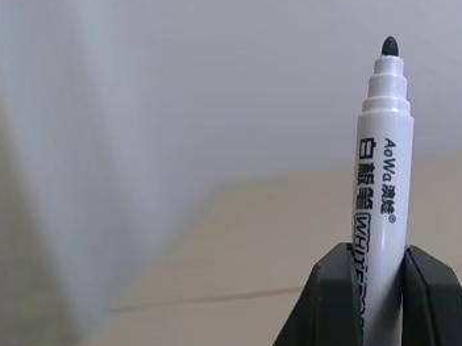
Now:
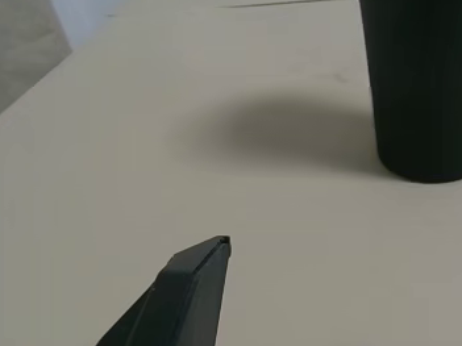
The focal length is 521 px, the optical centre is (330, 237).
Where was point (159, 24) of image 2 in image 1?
[155, 311]
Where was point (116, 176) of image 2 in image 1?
out of view
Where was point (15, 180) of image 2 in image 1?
out of view
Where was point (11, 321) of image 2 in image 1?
out of view
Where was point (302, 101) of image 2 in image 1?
out of view
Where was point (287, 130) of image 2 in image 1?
out of view
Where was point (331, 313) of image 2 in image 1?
out of view
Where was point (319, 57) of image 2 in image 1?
out of view
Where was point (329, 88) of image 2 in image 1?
out of view
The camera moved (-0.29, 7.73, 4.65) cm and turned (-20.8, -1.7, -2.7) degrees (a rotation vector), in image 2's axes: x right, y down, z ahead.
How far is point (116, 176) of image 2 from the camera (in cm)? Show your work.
In image 1: out of view, so can't triangulate
Estimated depth: about 32.7 cm
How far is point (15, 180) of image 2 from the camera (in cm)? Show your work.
In image 1: out of view, so can't triangulate
Estimated depth: about 33.9 cm
